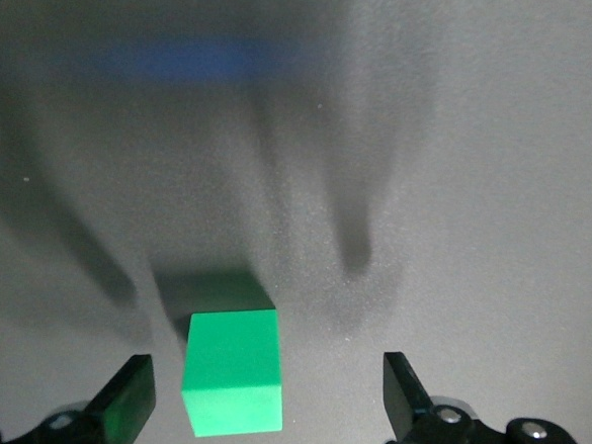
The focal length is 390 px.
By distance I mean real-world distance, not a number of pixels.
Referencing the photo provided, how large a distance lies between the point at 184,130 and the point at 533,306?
6.37 inches

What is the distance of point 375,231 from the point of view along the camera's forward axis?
0.449 feet

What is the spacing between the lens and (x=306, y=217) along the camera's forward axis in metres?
0.13

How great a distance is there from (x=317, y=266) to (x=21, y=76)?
0.10m

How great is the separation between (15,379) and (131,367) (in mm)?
80

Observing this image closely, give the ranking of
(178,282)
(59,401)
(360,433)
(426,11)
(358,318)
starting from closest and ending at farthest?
(426,11) < (178,282) < (358,318) < (59,401) < (360,433)

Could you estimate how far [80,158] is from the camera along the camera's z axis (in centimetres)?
11.1

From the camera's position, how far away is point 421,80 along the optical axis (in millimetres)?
106

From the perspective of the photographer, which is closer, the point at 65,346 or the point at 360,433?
the point at 65,346

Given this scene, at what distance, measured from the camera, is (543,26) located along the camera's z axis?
3.92 inches

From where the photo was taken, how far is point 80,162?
112mm

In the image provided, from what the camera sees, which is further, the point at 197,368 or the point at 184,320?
the point at 184,320

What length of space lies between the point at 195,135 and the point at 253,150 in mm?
17

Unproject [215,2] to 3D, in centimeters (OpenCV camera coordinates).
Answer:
(-1.9, -5.1, 9.1)

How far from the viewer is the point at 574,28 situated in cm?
10.0

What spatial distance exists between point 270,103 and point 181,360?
0.12m

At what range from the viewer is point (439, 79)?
10.6 cm

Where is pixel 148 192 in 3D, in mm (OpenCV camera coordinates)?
(-45, -9, 120)

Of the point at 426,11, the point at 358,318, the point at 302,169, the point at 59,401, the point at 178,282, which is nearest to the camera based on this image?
the point at 426,11

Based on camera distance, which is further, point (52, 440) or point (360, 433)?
point (360, 433)

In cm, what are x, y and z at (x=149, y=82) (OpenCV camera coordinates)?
(-3.7, -3.6, 10.0)

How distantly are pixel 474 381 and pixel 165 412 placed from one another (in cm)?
16.5

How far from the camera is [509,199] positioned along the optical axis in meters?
0.13
